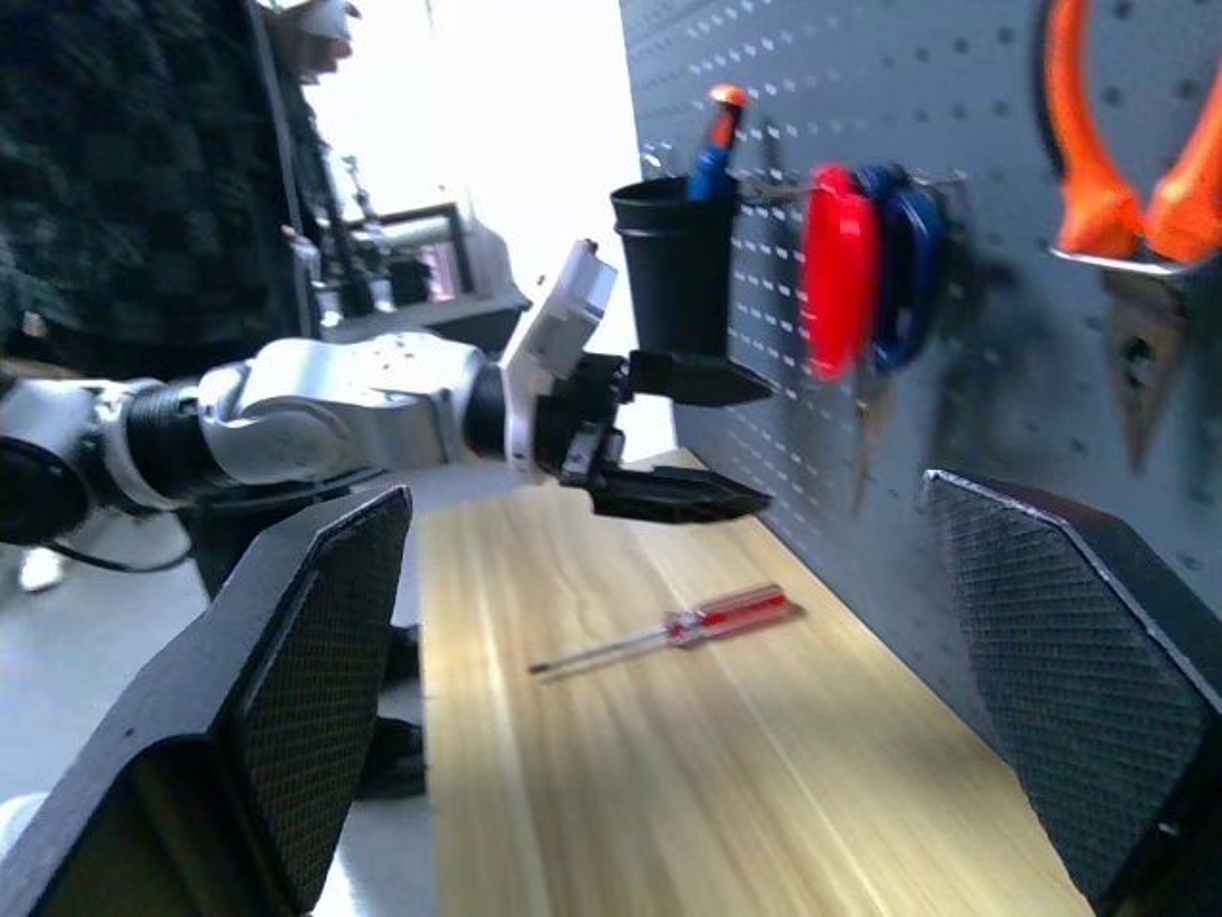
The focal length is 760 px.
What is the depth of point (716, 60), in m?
0.482
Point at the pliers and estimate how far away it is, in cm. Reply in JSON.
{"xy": [1104, 228], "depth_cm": 20.0}
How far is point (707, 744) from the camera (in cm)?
40.1
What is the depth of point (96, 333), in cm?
89.5
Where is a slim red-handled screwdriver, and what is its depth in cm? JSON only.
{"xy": [757, 606], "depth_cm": 49.6}
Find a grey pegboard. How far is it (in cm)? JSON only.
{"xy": [919, 85], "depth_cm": 30.7}
